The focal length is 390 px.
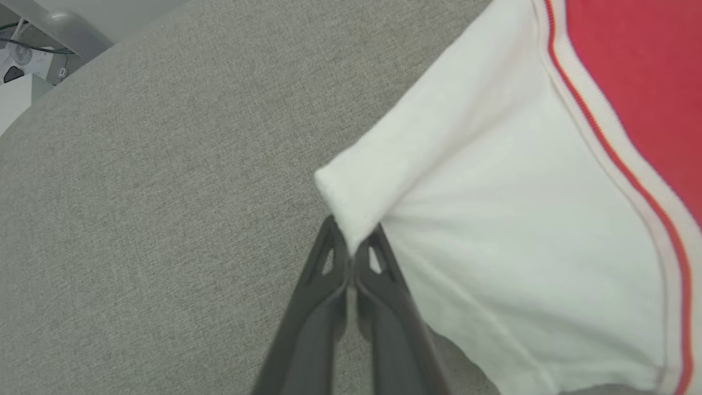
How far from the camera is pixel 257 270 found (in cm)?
19.4

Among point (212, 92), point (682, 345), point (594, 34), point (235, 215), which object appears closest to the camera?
point (682, 345)

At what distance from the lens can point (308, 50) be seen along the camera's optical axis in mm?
222

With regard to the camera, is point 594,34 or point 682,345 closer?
point 682,345

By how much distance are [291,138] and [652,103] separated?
16.6 cm

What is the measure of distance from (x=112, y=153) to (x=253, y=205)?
10.7 cm

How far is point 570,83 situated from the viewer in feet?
0.534

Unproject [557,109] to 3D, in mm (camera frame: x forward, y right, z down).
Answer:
(160, 85, -36)

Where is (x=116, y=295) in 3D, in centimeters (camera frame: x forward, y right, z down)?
(20.9, -13.2, 5.5)

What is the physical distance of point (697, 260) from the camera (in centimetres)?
14.2

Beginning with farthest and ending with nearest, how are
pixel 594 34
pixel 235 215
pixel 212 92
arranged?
pixel 212 92, pixel 235 215, pixel 594 34

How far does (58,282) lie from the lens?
0.729ft

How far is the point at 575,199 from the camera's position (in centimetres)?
14.8

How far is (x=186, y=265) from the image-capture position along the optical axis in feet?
0.667

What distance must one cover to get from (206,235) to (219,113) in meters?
0.073

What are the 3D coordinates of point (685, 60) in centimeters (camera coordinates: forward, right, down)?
(16.7, 14.6, -6.0)

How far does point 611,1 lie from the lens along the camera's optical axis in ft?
0.563

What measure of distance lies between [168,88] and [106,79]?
0.060 meters

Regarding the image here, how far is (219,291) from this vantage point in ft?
0.643

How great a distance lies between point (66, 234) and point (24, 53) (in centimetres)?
75.4

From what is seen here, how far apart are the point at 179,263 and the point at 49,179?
0.125 metres

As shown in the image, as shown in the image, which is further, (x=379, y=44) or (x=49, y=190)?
(x=49, y=190)

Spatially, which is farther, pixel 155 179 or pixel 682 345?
pixel 155 179
